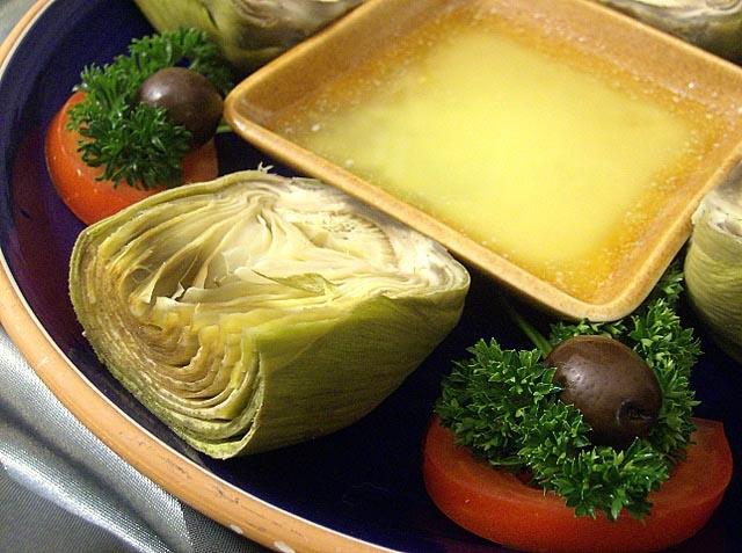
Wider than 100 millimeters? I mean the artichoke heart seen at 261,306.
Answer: No
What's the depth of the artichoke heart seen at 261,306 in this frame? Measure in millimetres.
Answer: 264
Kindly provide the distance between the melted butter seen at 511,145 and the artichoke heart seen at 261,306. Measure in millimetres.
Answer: 94
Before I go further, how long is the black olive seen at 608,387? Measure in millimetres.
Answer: 22
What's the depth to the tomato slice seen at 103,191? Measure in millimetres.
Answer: 318
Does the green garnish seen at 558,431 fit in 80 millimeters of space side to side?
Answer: Yes
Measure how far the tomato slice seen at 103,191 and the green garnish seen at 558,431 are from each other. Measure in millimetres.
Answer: 117
